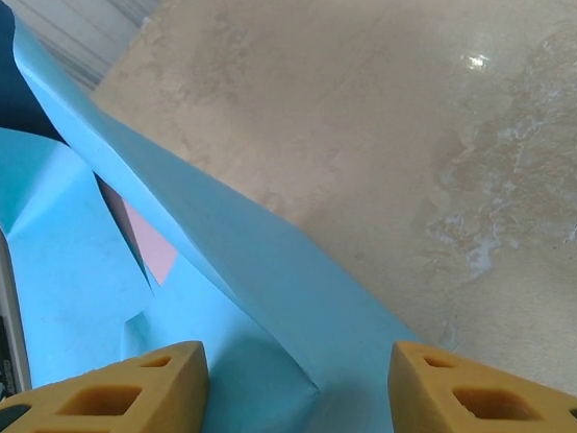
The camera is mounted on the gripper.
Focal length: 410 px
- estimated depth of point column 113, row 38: 59 cm
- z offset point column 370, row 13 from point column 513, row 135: 10 cm
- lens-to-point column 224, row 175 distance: 35 cm
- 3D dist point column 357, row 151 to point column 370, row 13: 13 cm
